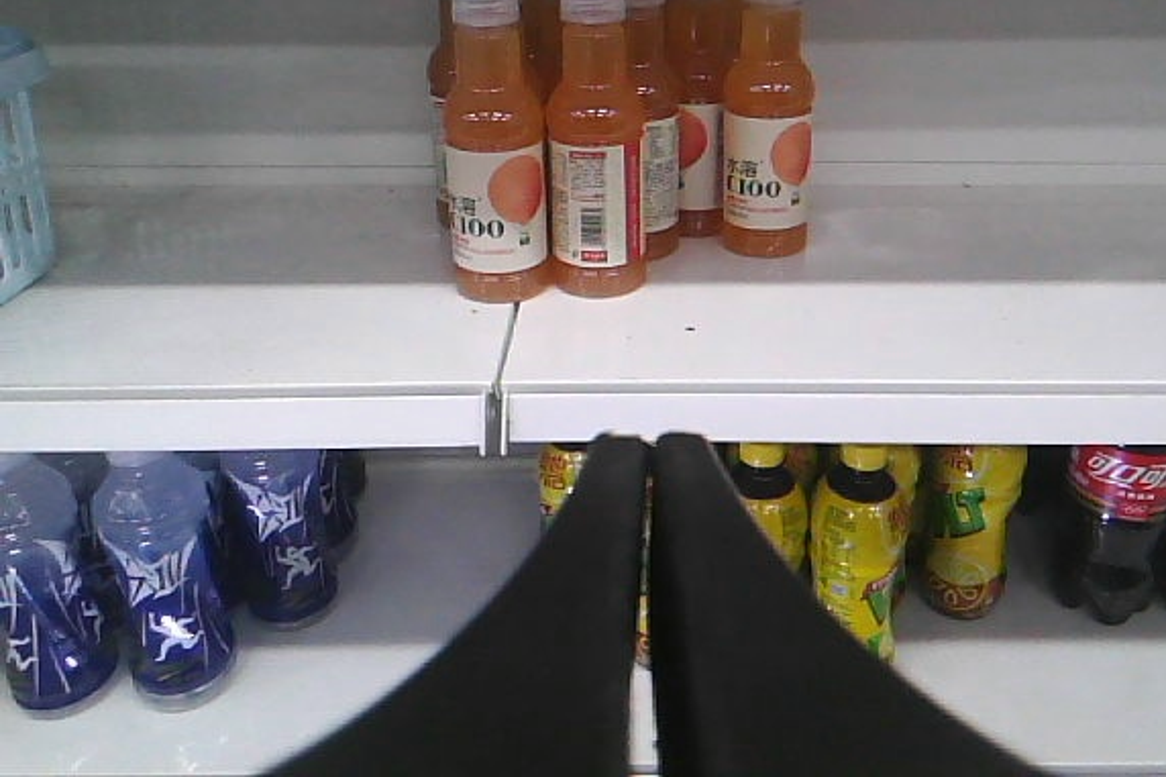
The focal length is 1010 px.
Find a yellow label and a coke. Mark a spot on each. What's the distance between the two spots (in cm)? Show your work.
Yellow label: at (859, 537), depth ≈ 68.0 cm
Coke: at (1122, 486), depth ≈ 74.8 cm
Difference across the image ≈ 20.8 cm
Depth difference = 74.8 - 68.0 = 6.8 cm
Total distance = √(difference across the image² + depth difference²) = √(20.8² + 6.8²) = 21.9 cm
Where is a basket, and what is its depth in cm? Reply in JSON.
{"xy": [33, 251], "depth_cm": 67.4}
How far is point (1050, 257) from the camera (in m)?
0.73
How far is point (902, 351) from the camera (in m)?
0.60
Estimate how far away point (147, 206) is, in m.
0.82
